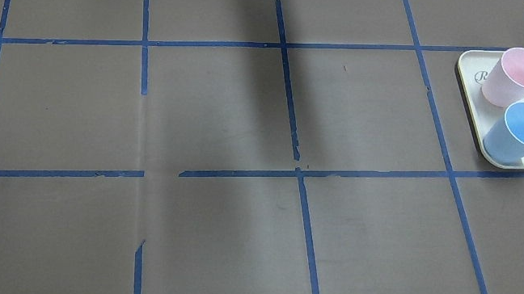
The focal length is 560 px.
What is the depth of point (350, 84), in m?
0.946
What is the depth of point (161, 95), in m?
0.915
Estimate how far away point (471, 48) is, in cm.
98.8
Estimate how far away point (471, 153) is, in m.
0.896
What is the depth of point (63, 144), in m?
0.870
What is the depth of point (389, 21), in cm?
102.4
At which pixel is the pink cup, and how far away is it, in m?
(517, 71), 0.923 m
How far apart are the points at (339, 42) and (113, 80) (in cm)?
39.8
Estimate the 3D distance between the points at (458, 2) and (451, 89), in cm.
19.5
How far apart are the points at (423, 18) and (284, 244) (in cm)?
50.9
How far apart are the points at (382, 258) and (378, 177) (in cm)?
12.3
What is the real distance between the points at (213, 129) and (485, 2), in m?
0.585
